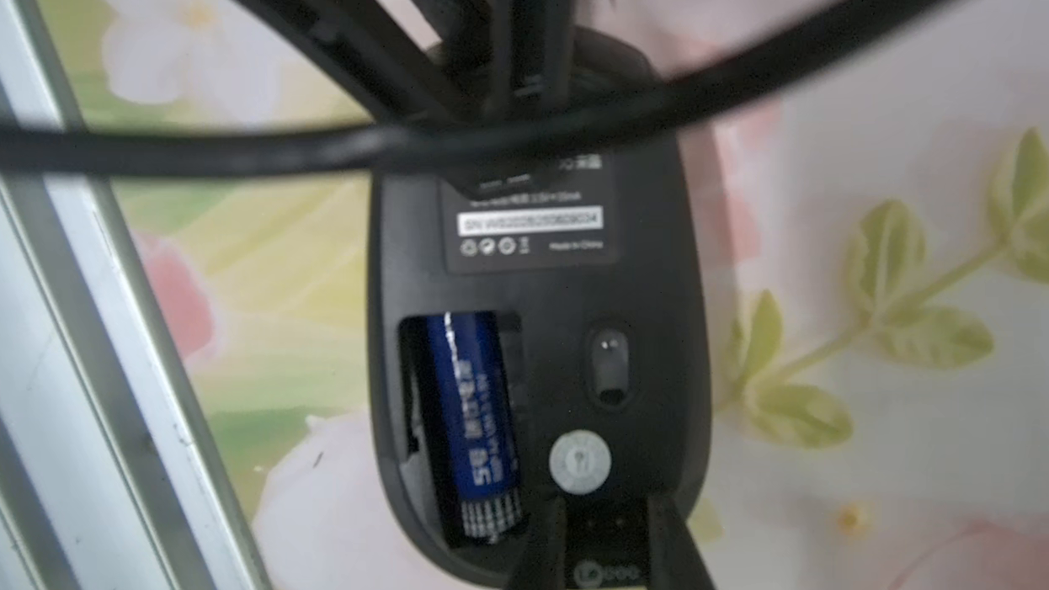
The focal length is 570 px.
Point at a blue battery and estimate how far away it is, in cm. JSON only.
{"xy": [465, 346], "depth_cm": 9.6}
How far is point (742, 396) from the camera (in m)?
0.128
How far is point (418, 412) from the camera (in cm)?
9.8
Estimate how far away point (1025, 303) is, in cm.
12.5
